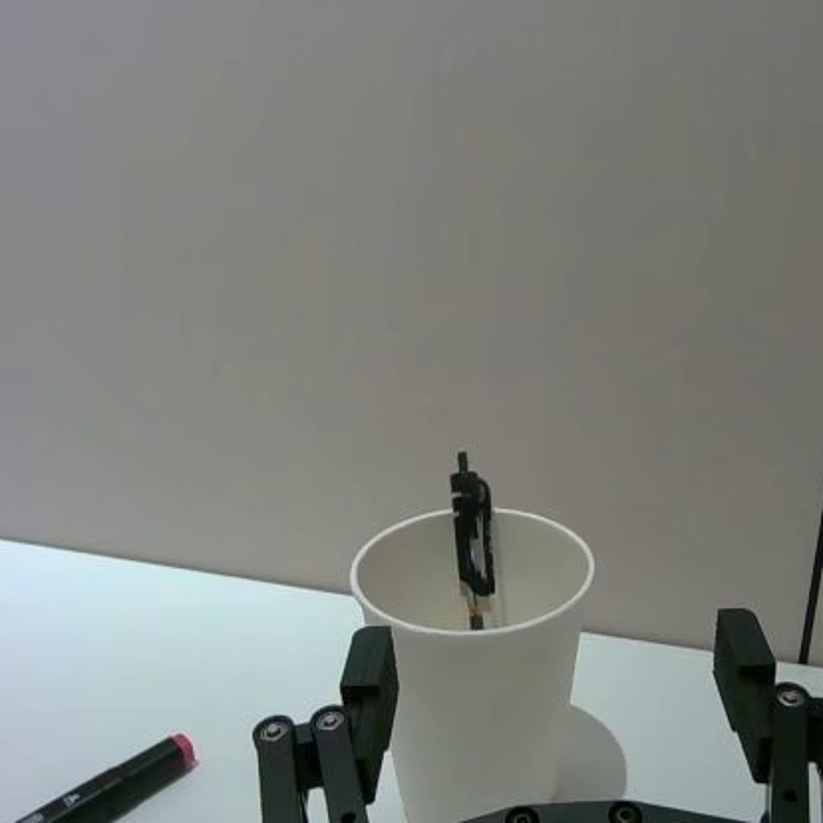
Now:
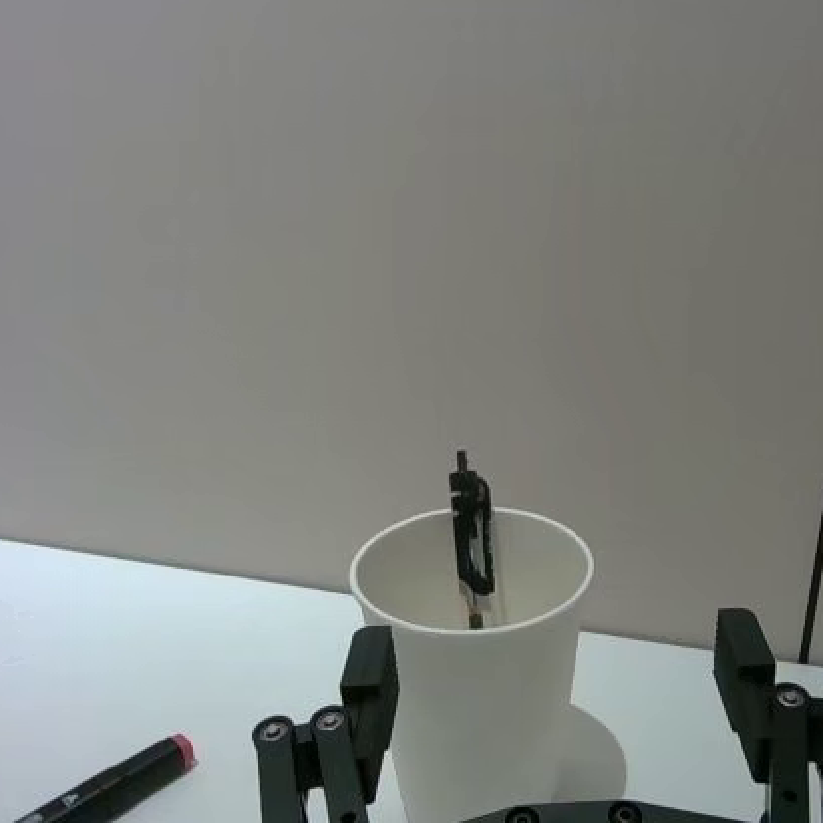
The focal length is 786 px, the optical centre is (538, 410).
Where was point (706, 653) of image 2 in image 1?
[706, 653]
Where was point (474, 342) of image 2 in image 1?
[473, 343]
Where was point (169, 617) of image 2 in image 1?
[169, 617]
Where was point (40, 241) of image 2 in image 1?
[40, 241]
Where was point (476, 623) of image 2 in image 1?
[476, 623]
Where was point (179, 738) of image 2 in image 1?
[180, 738]
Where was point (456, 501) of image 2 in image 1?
[456, 502]
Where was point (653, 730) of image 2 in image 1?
[652, 730]
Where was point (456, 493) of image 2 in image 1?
[457, 494]
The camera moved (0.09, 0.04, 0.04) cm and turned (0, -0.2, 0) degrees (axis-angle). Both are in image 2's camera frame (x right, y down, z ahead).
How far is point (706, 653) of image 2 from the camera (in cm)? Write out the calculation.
Match in image 1: (706, 653)
Lens distortion: small
Corrected for the turn = (706, 653) rotated by (0, 0.2, 0) degrees = (709, 653)
Shift in x = 709 - 706 = 3 px, too small to triangulate
Depth ≈ 41.3 cm
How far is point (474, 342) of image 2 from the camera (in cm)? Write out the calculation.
Match in image 1: (473, 343)
Lens distortion: small
Corrected for the turn = (473, 343) rotated by (0, 0.2, 0) degrees = (476, 343)
Shift in x = 476 - 474 = 2 px, too small to triangulate
Depth ≈ 39.1 cm
